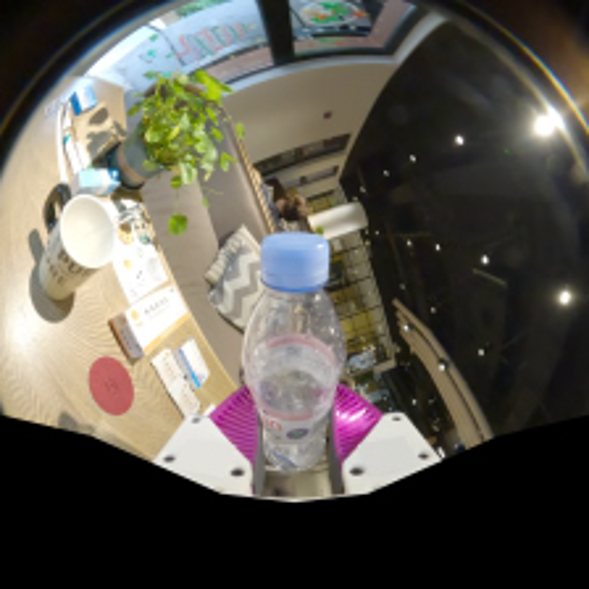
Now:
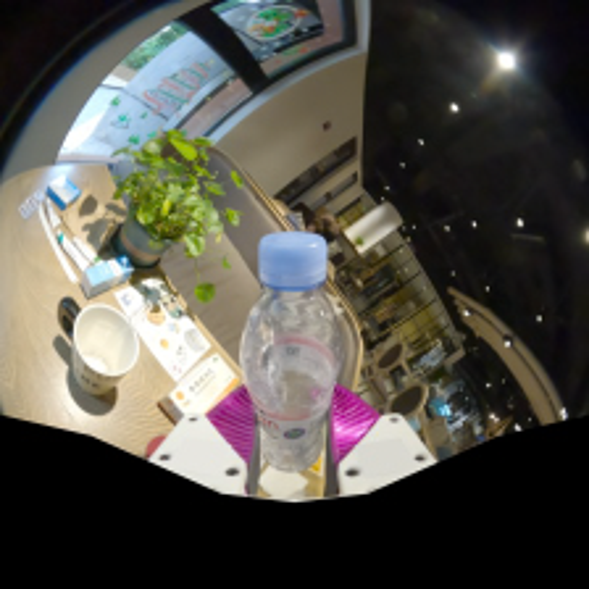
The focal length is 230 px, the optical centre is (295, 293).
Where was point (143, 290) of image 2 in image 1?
[120, 208]
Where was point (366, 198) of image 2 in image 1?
[339, 193]
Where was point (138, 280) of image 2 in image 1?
[118, 197]
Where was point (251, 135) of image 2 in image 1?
[254, 101]
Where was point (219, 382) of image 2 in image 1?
[172, 312]
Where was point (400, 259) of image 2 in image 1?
[354, 259]
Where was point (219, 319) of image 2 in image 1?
[173, 264]
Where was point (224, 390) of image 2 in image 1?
[177, 321]
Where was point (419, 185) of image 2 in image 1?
[395, 196]
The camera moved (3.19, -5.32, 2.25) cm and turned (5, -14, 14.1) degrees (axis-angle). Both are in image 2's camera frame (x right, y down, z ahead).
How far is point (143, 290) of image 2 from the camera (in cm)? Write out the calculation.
Match in image 1: (120, 208)
Lens distortion: too large to triangulate
Depth ≈ 41.5 cm
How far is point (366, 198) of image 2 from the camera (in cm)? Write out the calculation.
Match in image 1: (339, 193)
Lens distortion: too large to triangulate
Depth ≈ 584.5 cm
